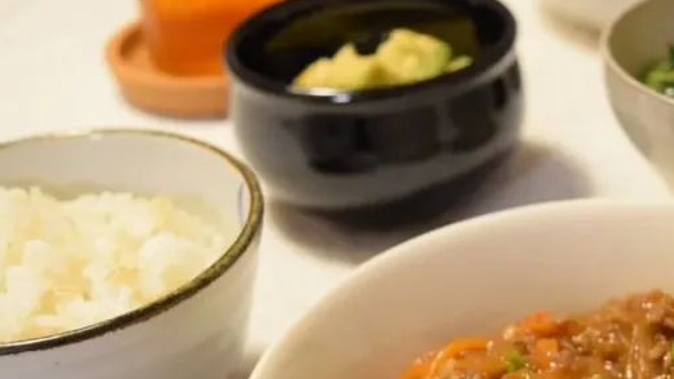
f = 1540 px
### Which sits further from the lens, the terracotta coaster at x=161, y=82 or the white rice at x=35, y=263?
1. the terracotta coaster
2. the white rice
1. the terracotta coaster

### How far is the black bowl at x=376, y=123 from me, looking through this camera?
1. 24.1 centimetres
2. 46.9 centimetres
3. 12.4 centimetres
2. 46.9 centimetres

